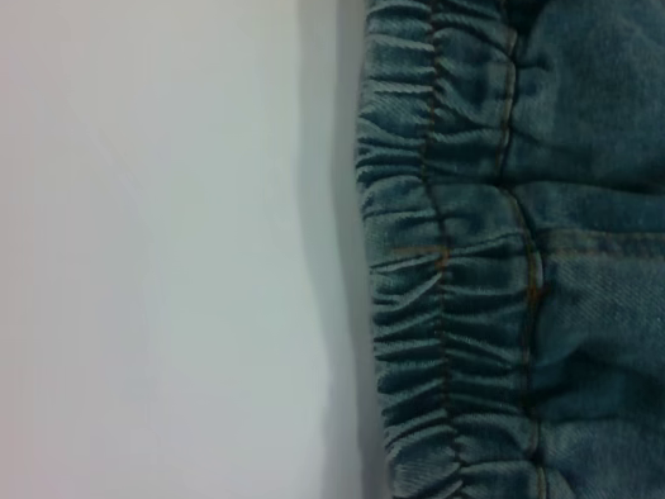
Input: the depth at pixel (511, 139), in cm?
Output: 21.0 cm
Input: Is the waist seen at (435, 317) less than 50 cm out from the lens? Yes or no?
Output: yes
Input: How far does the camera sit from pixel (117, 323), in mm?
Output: 176 mm
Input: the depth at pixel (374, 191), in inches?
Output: 7.8 in
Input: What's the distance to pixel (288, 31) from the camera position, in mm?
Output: 199 mm
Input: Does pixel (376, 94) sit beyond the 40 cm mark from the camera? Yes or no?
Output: no
